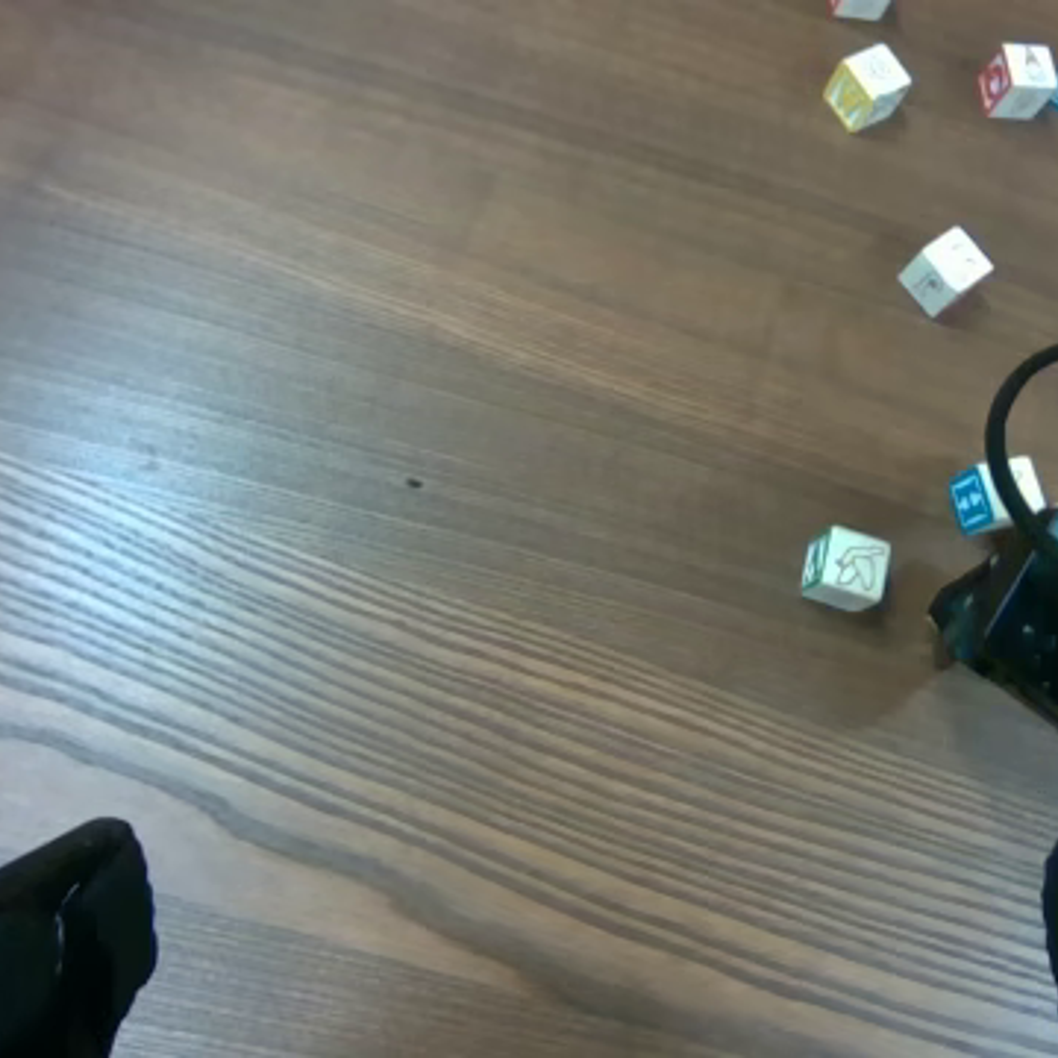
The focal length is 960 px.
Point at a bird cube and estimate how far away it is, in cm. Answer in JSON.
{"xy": [844, 559], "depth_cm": 44.0}
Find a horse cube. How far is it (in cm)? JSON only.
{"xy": [1015, 77], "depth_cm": 54.2}
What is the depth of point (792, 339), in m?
0.502
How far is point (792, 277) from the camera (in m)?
0.512
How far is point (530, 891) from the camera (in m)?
0.404
